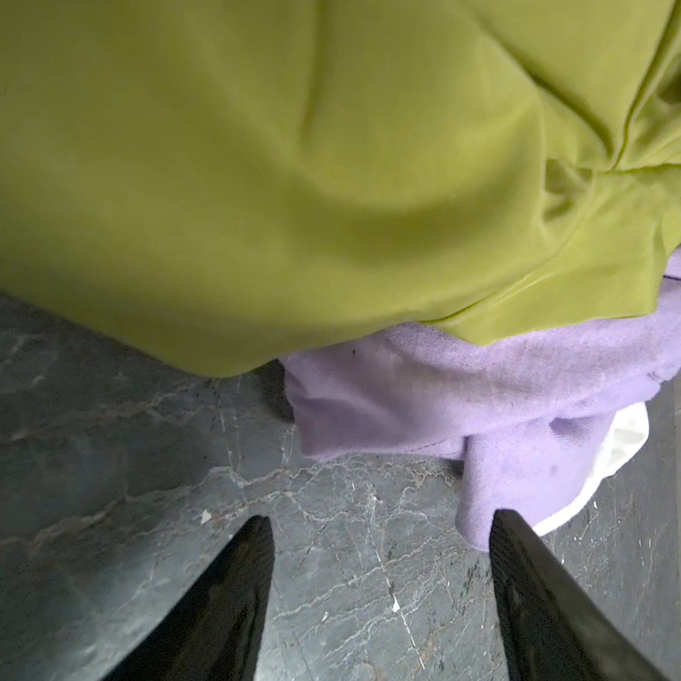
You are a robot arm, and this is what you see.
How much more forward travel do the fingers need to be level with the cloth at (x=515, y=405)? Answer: It's 35 mm.
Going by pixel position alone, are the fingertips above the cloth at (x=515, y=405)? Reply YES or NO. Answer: NO.
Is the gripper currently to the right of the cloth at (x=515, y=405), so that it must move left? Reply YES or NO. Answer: NO
